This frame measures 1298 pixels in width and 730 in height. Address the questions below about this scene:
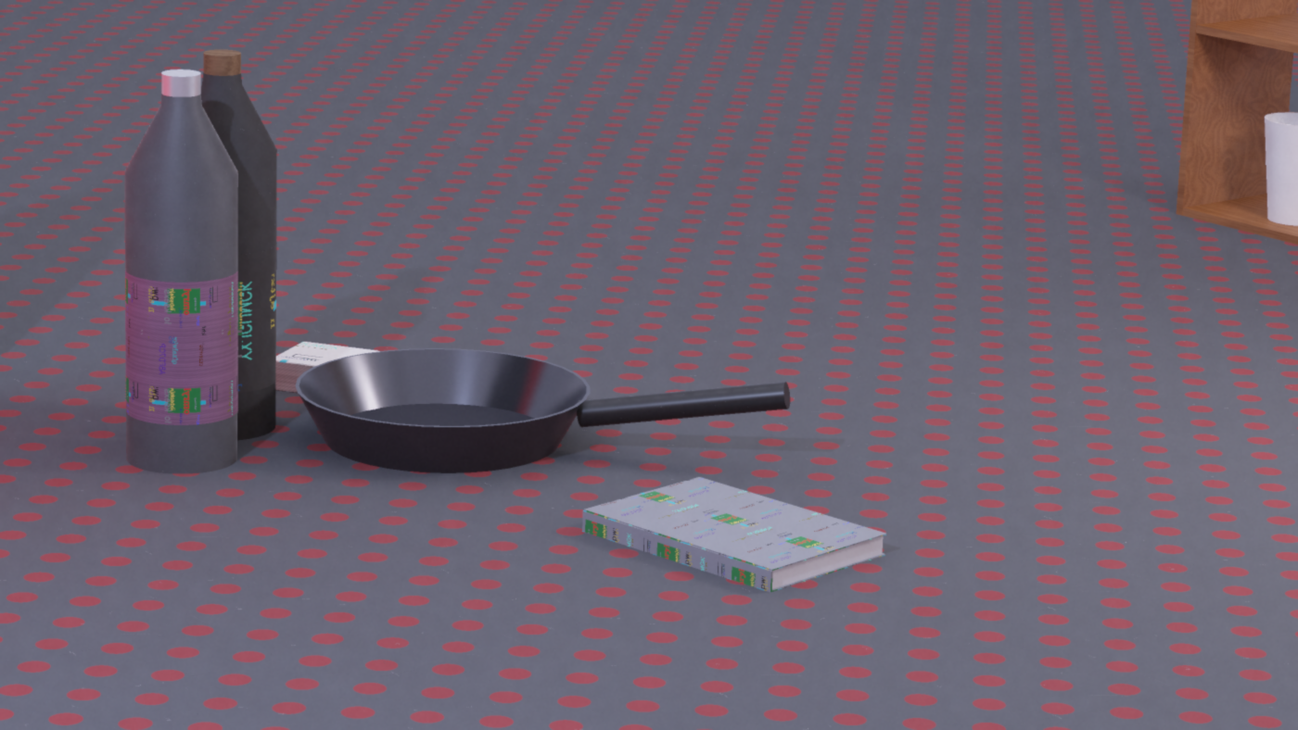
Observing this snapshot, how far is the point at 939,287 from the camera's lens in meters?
3.43

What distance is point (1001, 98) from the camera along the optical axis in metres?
4.42

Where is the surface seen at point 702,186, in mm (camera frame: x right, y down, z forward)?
(59, -196, 3850)

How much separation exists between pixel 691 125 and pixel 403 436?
149.2 centimetres

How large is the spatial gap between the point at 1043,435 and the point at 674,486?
0.39 m

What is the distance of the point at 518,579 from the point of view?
252.8cm

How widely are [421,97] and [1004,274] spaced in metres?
1.05

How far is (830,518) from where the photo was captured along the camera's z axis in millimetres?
2637

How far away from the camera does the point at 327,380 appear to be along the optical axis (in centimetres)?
290.5

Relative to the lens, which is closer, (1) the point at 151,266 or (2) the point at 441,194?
(1) the point at 151,266

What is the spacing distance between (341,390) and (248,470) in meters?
0.17

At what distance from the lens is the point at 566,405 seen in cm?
289.1

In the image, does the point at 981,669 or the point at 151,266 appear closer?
the point at 981,669

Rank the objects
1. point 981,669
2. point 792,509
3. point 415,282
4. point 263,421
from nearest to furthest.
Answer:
point 981,669 → point 792,509 → point 263,421 → point 415,282

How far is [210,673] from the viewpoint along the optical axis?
2320 millimetres

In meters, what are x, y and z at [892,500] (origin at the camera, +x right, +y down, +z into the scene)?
(0.191, 0.106, 2.743)

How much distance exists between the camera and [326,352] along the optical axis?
3.02 metres

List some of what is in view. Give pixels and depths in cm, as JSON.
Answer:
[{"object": "pan", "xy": [482, 401], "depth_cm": 295.3}]
